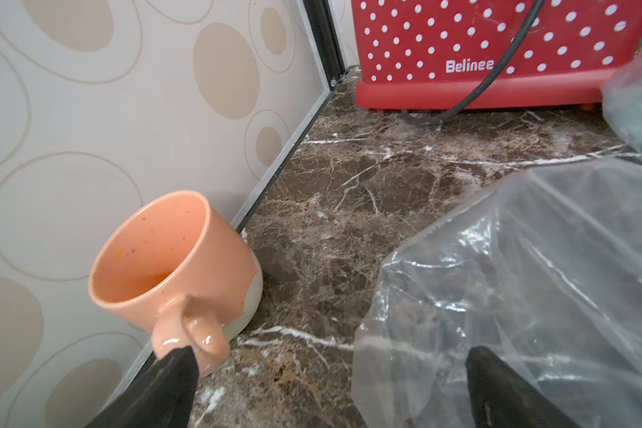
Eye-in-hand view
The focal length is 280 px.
State the lateral offset of the peach mug with respect to the gripper tips.
[A] left 9 cm
[B] right 9 cm
Answer: A
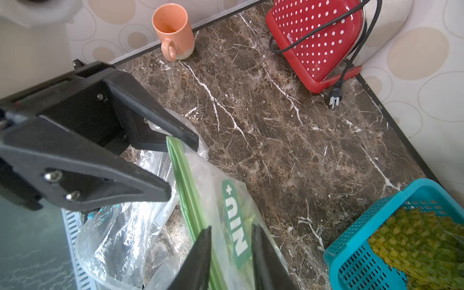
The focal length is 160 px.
State the lateral offset of the green zip strip with respect to the gripper tips.
[A] left 3 cm
[B] right 3 cm
Answer: A
